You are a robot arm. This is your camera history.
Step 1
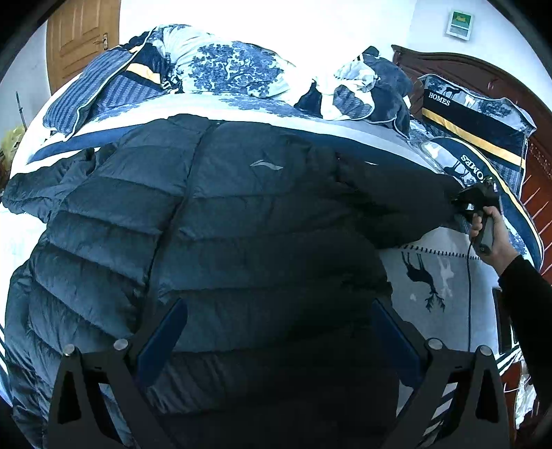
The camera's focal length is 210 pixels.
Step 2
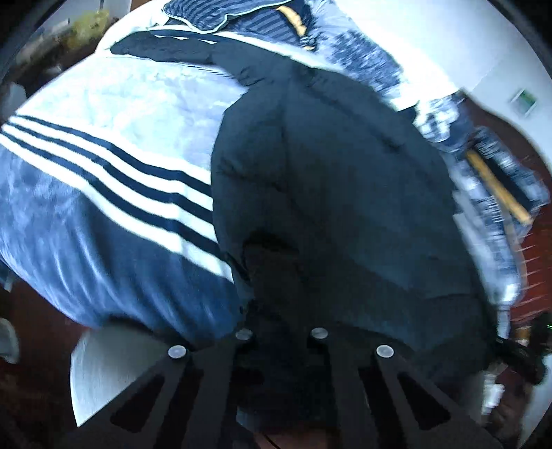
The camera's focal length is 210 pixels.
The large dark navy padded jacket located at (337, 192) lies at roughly 8 inches from the camera.
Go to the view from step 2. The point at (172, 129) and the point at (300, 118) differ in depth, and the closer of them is the point at (172, 129).
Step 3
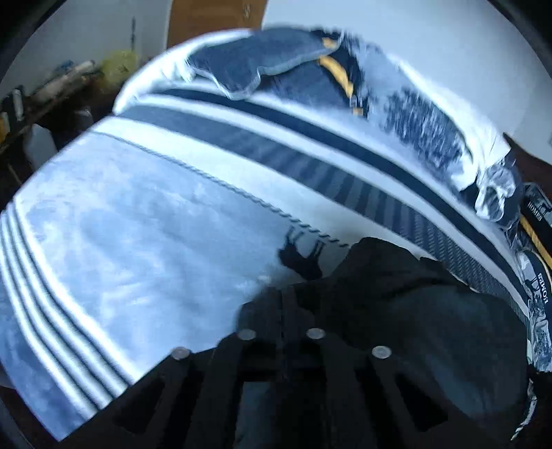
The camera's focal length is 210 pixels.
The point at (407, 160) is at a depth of 21 inches.
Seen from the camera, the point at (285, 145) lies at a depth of 16 inches.
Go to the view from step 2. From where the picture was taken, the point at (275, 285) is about 5 inches away.
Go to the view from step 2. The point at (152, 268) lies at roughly 5 inches from the camera.
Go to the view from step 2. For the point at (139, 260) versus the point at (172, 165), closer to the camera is the point at (139, 260).
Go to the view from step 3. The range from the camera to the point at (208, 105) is 18 inches.
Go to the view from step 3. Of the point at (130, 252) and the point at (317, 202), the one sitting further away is the point at (317, 202).
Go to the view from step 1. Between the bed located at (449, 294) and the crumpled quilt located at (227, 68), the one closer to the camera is the bed.
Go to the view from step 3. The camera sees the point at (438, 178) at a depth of 21 inches.
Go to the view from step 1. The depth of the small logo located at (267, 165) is 12 inches.
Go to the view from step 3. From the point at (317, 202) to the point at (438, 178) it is 21 inches.
